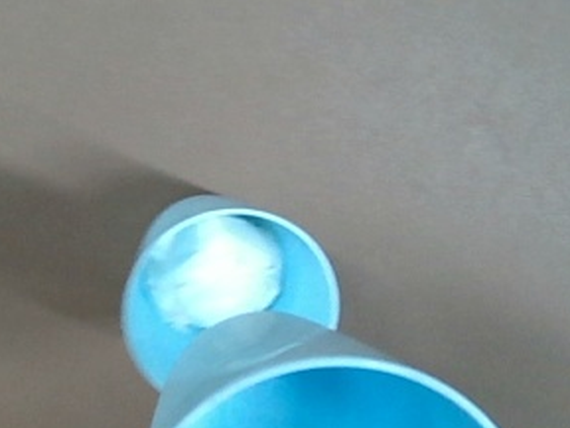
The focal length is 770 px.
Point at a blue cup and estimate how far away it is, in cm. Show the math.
Location: (255, 239)
Edge pixels: (123, 311), (314, 243)
Size in the image = sqrt((314 - 123)^2 + (311 - 243)^2) = 203 px
Physical size: about 8.9 cm
Distance from the camera = focal length * physical size / size in the image = 770 * 8.9 / 203 = 33.8 cm
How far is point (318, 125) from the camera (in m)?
0.34
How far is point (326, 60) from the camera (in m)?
0.33
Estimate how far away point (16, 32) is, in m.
0.32
